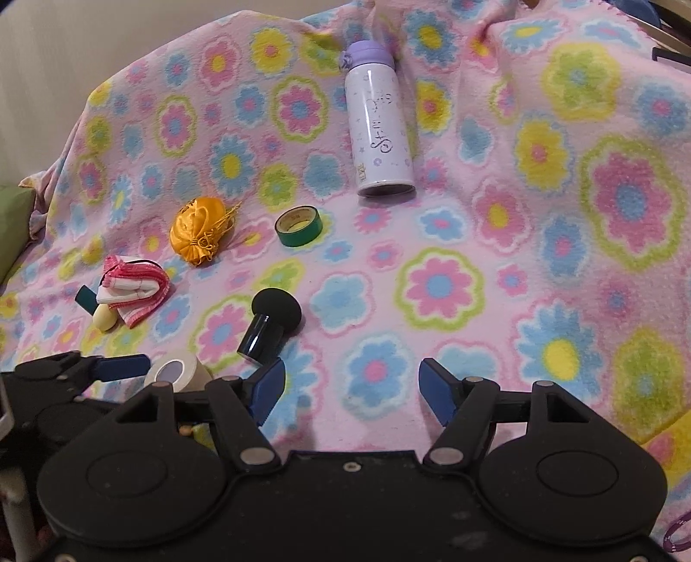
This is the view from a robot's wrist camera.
If the lilac bottle at (380, 126) had been mistakenly moved to exactly where the orange satin pouch is, which way would it need to go back in the image, left or right? Answer: right
Which way does the orange satin pouch travel if it's shoved outward, away from the photo's middle, left or right? Answer: left
If the photo were a map with north at the top, would the green tape roll be south of the lilac bottle at (380, 126)? Answer: yes
